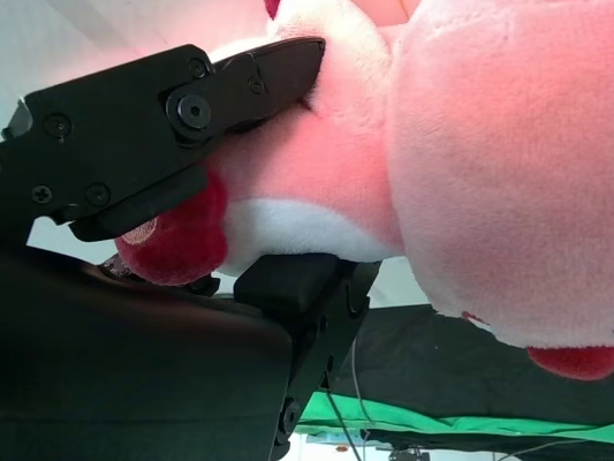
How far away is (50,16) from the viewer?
146 mm

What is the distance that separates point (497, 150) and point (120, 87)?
64mm

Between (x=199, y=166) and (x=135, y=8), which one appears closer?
(x=199, y=166)

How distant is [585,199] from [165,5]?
13.1 cm

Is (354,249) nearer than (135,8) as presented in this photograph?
Yes

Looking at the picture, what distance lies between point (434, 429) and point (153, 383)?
0.853 metres

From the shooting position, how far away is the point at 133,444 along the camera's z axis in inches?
2.51

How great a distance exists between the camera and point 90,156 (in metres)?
0.071

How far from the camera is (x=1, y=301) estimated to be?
0.051 metres

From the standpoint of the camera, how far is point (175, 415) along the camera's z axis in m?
0.068

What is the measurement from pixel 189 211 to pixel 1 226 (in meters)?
0.037

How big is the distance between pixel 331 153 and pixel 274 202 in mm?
16

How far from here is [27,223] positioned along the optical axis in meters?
0.066

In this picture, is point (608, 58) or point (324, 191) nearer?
point (608, 58)

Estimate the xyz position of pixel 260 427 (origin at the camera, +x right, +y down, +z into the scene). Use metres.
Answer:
(-0.008, 0.035, 0.083)

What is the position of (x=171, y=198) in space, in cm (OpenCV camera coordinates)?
(-2.5, -0.6, 8.3)

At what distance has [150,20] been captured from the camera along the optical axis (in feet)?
0.480

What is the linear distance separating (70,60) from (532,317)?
0.171 metres

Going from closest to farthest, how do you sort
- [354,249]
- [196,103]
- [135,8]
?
[196,103], [354,249], [135,8]

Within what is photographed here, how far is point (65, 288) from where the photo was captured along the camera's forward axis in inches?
2.23

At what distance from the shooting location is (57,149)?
68 millimetres

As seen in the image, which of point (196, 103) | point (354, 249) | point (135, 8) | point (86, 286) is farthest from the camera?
point (135, 8)

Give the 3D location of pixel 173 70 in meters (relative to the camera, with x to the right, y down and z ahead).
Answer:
(-0.024, -0.029, 0.080)
